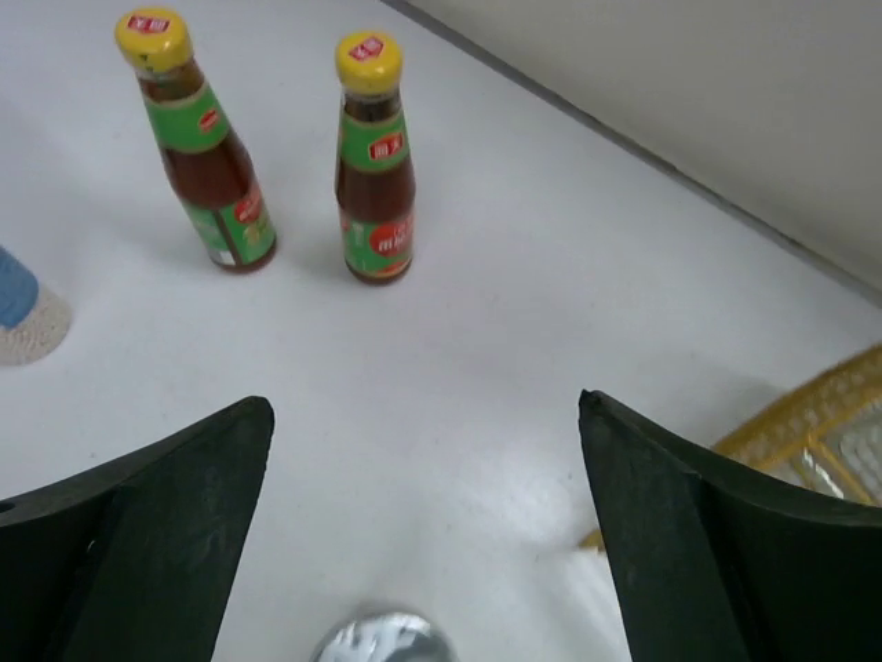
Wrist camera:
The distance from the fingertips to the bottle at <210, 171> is 0.248 m.
